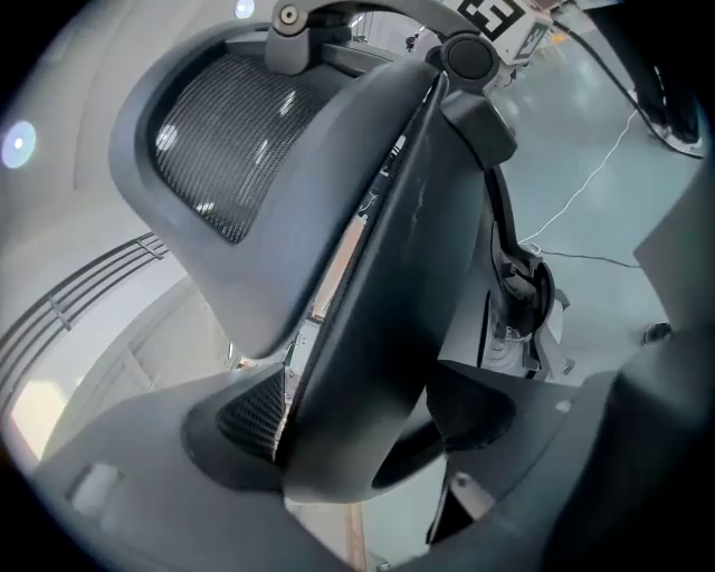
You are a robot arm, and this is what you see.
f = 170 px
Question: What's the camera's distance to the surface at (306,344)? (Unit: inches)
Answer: 190.8 inches

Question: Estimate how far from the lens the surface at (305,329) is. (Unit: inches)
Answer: 210.0 inches

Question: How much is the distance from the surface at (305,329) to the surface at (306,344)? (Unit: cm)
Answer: 62.7 centimeters

